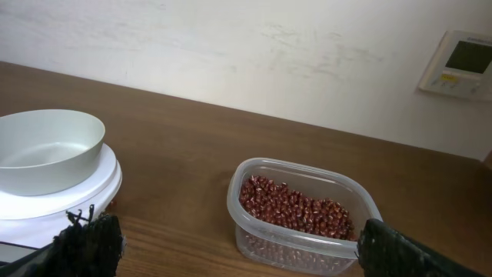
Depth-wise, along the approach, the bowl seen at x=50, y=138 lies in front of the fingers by 21.1 cm.
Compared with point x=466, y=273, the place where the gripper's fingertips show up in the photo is higher.
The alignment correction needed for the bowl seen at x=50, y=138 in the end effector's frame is 24.7 cm to the left and 5.9 cm down.
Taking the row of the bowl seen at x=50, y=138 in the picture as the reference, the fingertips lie below it.
